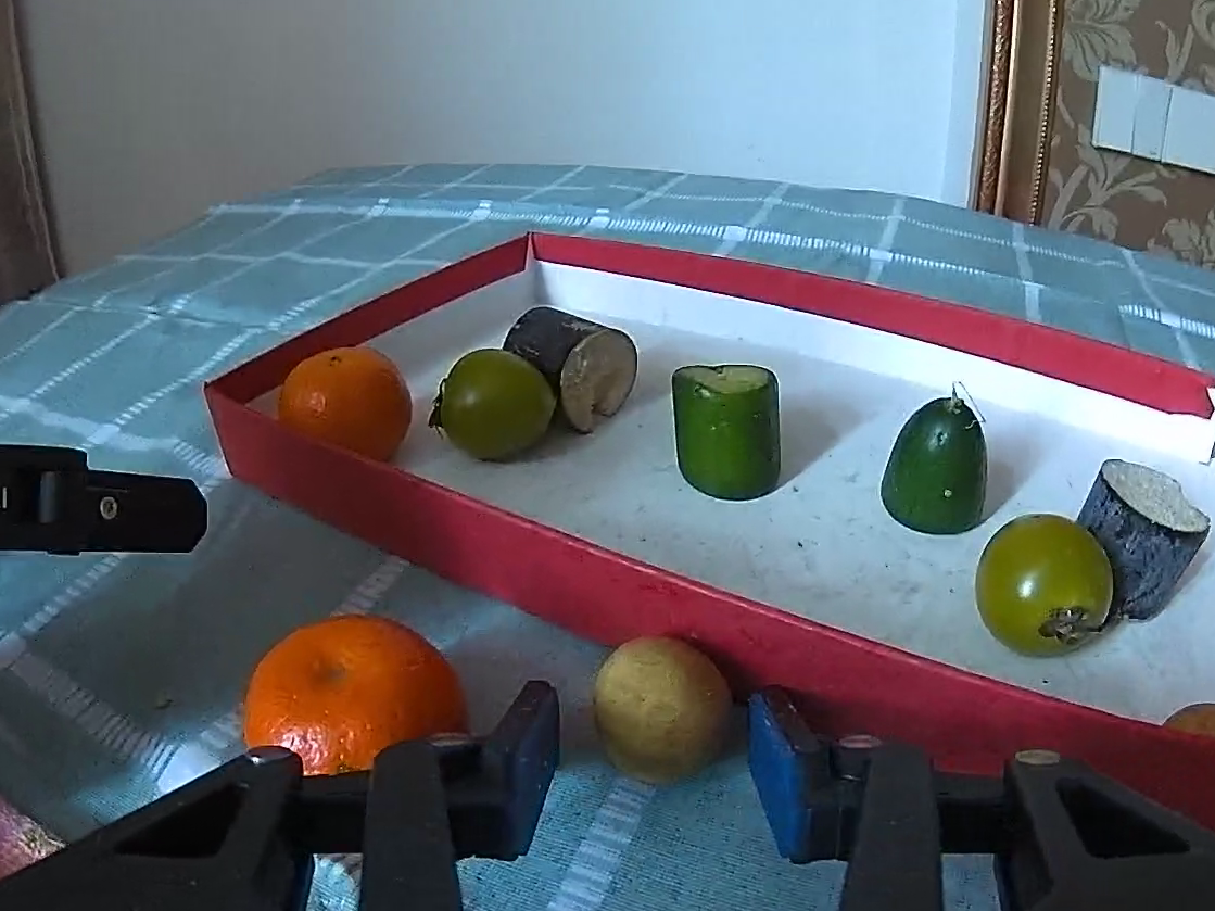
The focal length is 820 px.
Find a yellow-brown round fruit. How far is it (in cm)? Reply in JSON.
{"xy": [662, 703], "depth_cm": 14.2}
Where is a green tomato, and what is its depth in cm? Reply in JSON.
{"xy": [1042, 580], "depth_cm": 16.8}
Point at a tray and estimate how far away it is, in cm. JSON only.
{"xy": [777, 580], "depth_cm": 20.9}
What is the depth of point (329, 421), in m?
0.23
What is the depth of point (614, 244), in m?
0.34
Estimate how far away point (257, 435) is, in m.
0.22
